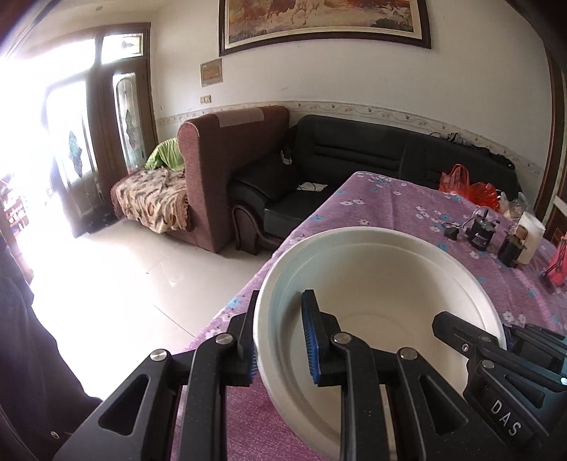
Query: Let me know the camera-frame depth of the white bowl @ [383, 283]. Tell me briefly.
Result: About 15.1 cm.
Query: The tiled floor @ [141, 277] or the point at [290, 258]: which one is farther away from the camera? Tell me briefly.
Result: The tiled floor @ [141, 277], it's more distant.
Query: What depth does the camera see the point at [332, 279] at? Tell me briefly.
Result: Estimated at 14.5 cm.
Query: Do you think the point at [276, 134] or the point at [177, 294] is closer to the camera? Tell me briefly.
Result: The point at [177, 294], it seems.
